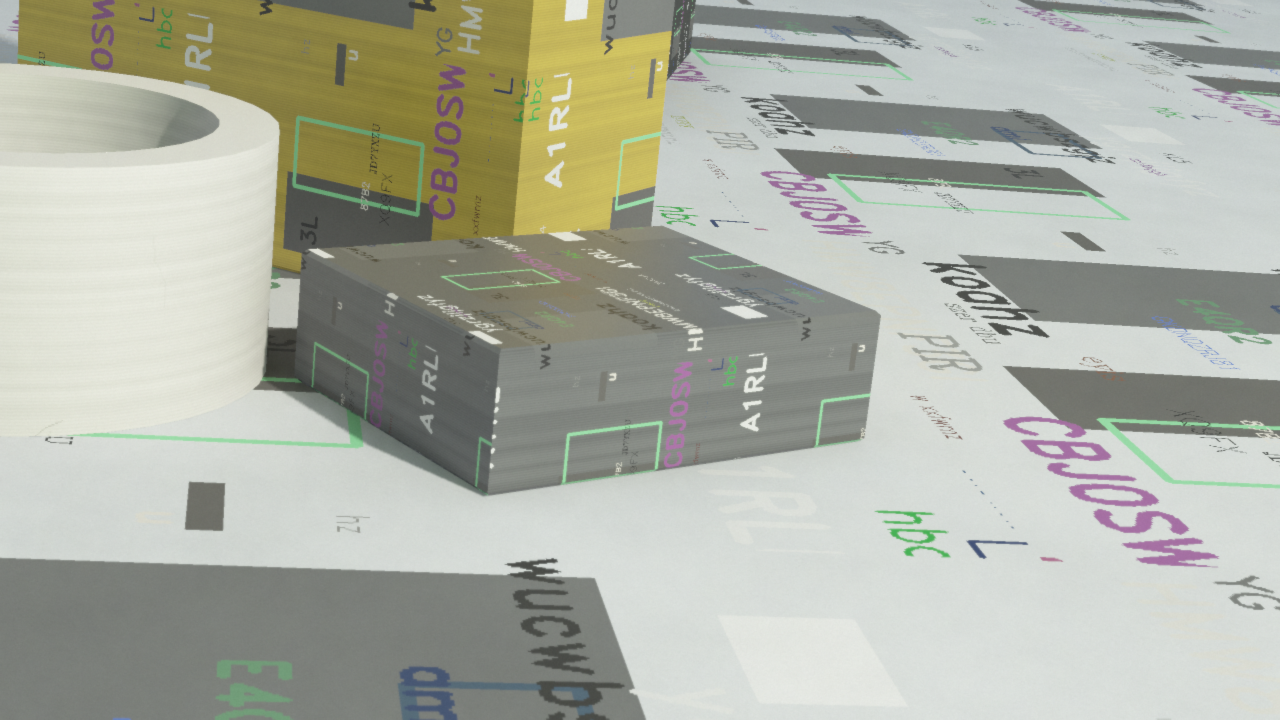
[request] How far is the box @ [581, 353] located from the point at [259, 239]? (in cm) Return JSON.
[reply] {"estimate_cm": 7.2}
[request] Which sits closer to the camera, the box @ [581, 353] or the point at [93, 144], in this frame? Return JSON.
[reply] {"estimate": "box @ [581, 353]"}
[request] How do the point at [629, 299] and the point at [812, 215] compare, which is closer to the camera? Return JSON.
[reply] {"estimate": "point at [629, 299]"}
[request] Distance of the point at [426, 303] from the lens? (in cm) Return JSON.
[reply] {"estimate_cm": 40.4}
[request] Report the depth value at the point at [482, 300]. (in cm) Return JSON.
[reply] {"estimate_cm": 41.0}
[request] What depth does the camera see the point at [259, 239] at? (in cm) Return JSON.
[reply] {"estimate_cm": 42.4}
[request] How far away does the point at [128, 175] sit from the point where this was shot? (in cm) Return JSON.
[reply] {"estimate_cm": 38.9}
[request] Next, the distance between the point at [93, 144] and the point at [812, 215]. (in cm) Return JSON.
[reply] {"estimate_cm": 23.5}
